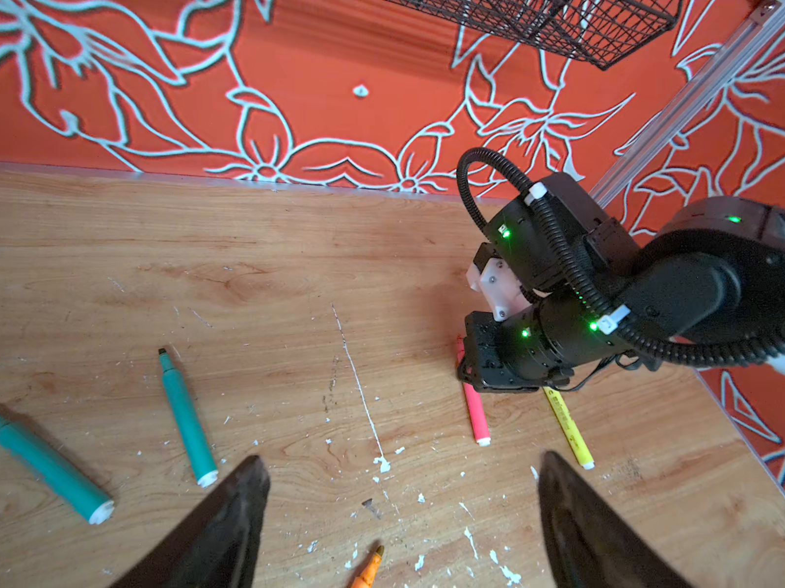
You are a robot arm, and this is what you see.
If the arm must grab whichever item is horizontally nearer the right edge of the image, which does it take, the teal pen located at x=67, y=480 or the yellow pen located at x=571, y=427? the yellow pen
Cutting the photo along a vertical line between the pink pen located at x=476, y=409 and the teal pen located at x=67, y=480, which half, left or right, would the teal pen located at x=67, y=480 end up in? left
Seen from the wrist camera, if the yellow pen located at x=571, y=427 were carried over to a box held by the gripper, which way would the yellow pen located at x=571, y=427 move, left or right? left
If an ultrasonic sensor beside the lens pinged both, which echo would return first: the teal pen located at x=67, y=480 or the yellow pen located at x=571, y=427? the teal pen
